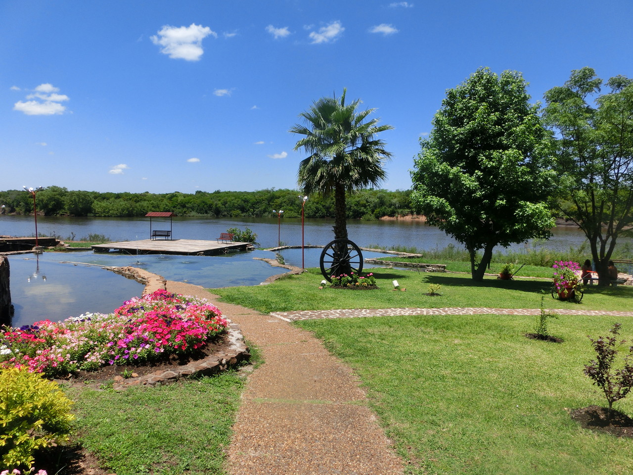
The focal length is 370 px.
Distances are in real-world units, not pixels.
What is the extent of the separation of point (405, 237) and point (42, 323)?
38.3 metres

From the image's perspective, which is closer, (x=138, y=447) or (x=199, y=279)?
(x=138, y=447)

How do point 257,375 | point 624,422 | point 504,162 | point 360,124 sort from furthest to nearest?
1. point 360,124
2. point 504,162
3. point 257,375
4. point 624,422

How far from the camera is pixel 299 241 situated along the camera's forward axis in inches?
1393

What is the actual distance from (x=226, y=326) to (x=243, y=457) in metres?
3.47

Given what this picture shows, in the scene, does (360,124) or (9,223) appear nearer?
(360,124)

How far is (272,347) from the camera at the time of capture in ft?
21.0

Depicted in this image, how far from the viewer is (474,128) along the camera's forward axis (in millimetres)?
14188

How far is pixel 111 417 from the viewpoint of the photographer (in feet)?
11.6

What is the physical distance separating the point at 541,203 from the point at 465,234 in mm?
2882

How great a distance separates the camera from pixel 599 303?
11141mm

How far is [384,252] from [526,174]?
15297 mm

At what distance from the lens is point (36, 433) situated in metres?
2.96

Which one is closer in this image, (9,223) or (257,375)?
(257,375)

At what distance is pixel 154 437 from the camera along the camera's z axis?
3295 mm

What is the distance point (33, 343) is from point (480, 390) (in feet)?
18.4

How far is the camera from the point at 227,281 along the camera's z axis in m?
14.2

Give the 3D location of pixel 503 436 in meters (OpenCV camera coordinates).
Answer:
(1.84, 1.96, 3.64)

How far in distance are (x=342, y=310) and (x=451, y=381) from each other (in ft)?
14.3

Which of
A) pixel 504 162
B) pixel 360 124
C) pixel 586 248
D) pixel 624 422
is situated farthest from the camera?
pixel 586 248

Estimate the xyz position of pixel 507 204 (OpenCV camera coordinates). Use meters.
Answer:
(7.10, -1.22, 13.80)

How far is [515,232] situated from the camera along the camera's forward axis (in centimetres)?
1396

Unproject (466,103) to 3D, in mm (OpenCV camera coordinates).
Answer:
(5946, -5299, 14688)
